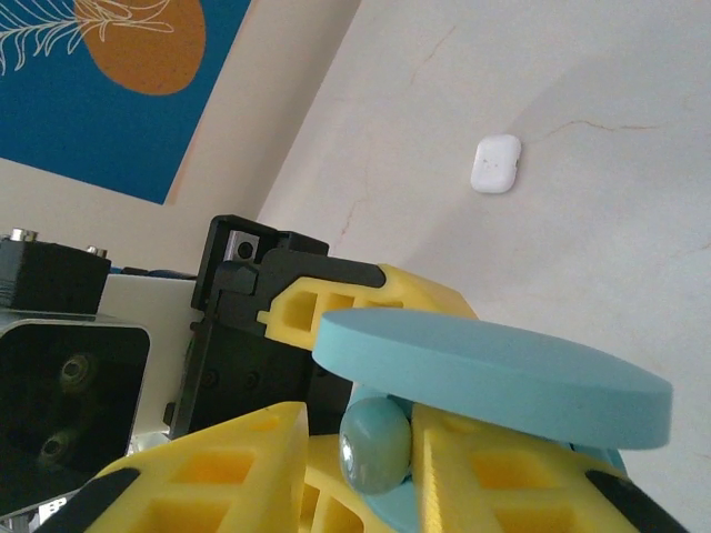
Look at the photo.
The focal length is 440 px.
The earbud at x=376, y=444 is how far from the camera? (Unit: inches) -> around 3.3 in
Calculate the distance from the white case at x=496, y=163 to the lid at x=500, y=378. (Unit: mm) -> around 410 mm
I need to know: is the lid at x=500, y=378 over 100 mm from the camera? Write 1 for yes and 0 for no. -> 0
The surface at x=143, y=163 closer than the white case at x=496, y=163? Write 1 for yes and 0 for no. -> 0
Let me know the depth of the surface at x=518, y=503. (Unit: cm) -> around 5.7 cm
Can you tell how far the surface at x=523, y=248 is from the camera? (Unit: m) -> around 0.414 m
